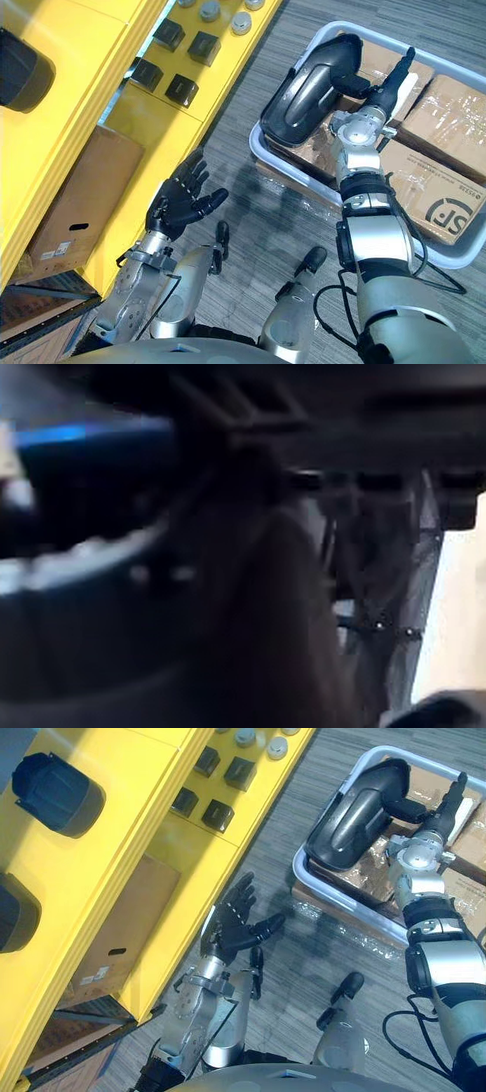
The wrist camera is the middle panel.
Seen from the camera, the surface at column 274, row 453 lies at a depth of 2.9 in.
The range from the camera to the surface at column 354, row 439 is 2.8 in.
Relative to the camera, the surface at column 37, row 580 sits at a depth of 2.0 in.
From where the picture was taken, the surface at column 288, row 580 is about 2.5 in away.
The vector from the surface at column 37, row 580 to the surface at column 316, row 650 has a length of 1.3 in.
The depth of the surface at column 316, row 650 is 2.7 in.
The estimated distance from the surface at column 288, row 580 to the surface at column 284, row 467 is 0.9 in.
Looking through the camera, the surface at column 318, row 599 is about 2.7 in away.
